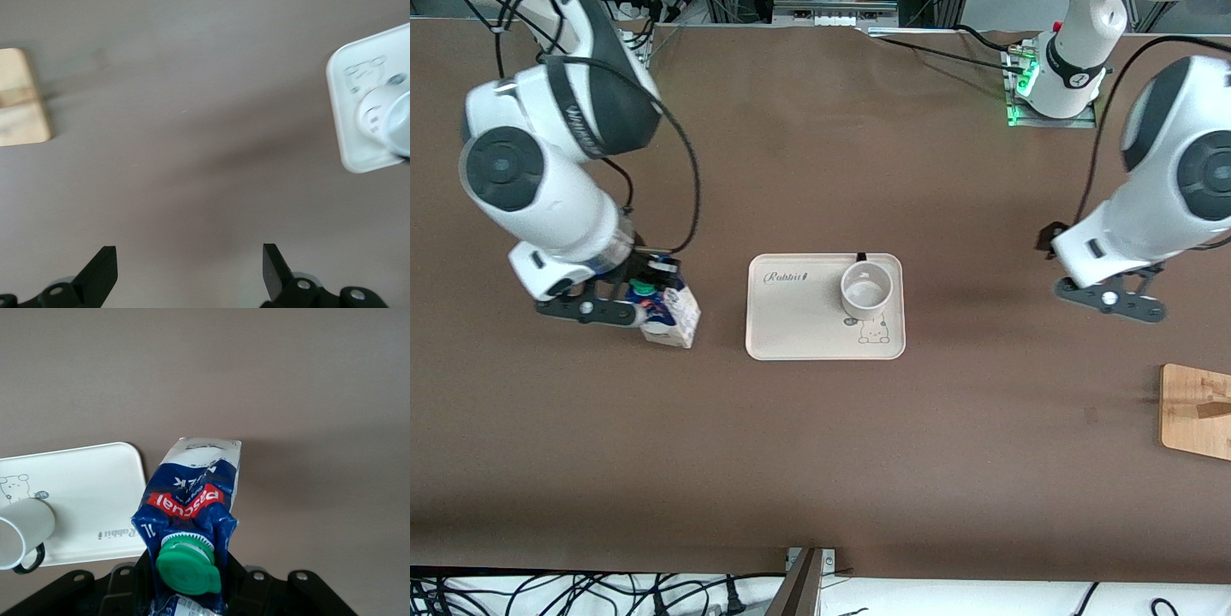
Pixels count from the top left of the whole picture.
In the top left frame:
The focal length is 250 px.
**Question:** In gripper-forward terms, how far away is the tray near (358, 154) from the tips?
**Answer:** 27.5 cm.

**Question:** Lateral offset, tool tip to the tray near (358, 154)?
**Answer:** 27.8 cm right.

